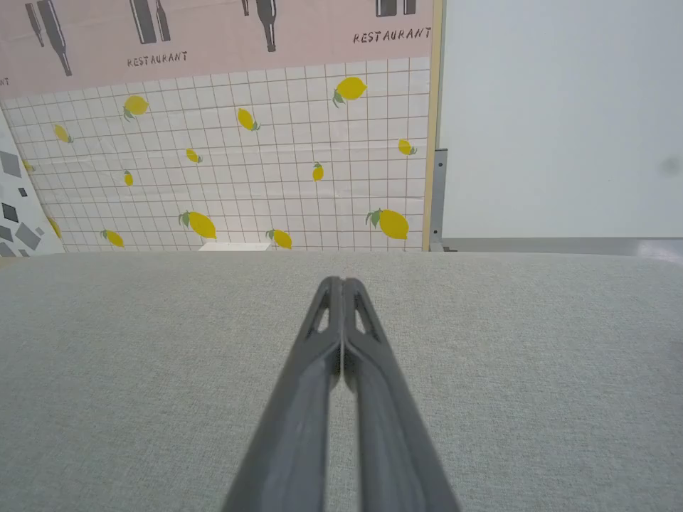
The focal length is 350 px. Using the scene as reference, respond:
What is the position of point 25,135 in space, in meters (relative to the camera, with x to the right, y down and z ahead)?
(-0.974, -0.373, 1.019)

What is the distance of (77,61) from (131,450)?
109.3 cm

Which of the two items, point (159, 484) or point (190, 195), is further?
point (190, 195)

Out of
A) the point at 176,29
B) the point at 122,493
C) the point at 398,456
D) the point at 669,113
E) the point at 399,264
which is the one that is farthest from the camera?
the point at 669,113

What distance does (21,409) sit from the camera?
10.78 inches

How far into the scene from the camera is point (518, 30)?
88.1 centimetres

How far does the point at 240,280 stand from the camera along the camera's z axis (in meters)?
0.439

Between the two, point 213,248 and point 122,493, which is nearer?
point 122,493

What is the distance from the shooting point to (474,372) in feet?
0.929

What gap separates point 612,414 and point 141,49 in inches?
44.78

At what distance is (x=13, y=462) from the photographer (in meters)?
0.235

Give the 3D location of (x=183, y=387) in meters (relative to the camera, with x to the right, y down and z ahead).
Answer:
(-0.130, 0.108, 0.286)

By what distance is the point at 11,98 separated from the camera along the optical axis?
969 millimetres

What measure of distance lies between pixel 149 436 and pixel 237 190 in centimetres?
84.8

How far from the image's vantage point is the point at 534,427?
9.40 inches

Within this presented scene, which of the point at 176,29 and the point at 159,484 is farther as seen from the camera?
the point at 176,29

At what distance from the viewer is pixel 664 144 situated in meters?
0.958

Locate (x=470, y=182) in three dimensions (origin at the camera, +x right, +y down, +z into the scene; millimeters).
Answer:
(392, -224, 1080)

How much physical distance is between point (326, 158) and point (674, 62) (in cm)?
90.8

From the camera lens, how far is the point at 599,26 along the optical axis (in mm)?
853

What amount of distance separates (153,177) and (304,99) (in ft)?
1.705

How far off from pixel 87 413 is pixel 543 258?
51.6 centimetres

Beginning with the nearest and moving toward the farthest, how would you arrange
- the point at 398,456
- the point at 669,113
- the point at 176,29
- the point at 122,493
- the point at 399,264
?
the point at 398,456, the point at 122,493, the point at 399,264, the point at 176,29, the point at 669,113
